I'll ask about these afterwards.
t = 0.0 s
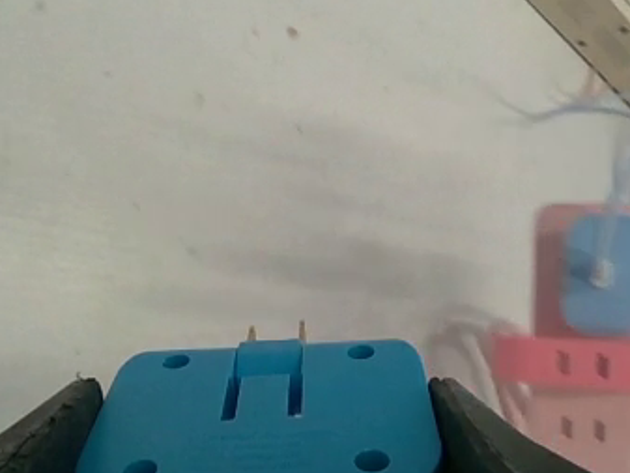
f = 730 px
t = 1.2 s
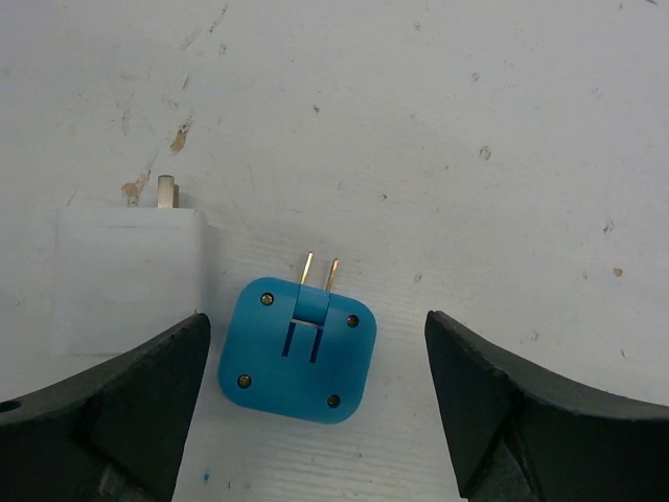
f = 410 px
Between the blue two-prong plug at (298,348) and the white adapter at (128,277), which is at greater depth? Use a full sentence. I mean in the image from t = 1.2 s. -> Seen from the camera, of the blue two-prong plug at (298,348) and the white adapter at (128,277) the further one is the blue two-prong plug.
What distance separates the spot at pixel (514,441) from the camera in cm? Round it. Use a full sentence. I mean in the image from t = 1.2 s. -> In camera coordinates, the spot at pixel (514,441) has a depth of 8 cm.
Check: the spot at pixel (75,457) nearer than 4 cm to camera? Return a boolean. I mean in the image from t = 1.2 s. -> false
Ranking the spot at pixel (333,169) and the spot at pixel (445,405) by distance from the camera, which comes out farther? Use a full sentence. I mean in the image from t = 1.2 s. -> Checking the spot at pixel (333,169) against the spot at pixel (445,405), the farther from the camera turns out to be the spot at pixel (333,169).
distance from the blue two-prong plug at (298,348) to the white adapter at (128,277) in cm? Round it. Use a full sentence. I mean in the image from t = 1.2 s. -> A straight line from the blue two-prong plug at (298,348) to the white adapter at (128,277) would be 7 cm long.
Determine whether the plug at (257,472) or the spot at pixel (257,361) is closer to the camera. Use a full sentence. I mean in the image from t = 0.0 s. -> In the comparison between the plug at (257,472) and the spot at pixel (257,361), the closer to the camera is the plug at (257,472).
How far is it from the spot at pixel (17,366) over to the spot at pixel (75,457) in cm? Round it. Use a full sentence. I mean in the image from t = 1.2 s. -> Taking depth into account, the spot at pixel (17,366) and the spot at pixel (75,457) are 13 cm apart.
